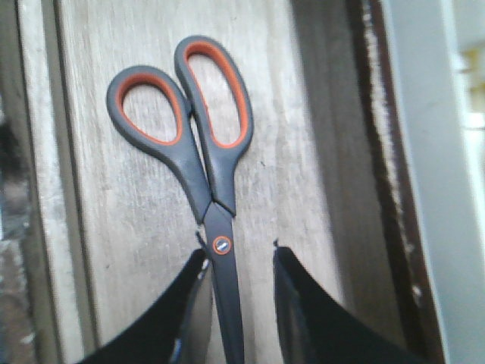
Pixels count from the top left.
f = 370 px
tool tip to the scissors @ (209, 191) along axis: 3.8 inches.
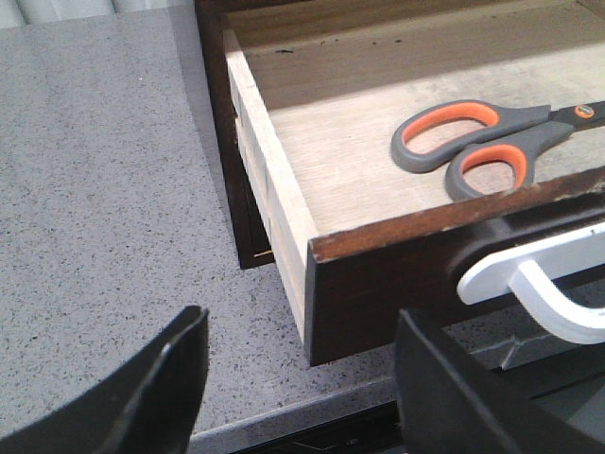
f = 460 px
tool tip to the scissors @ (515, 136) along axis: 6.6 inches.
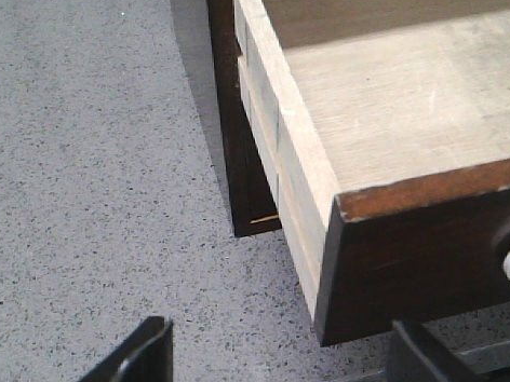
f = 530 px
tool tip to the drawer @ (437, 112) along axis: 6.5 inches.
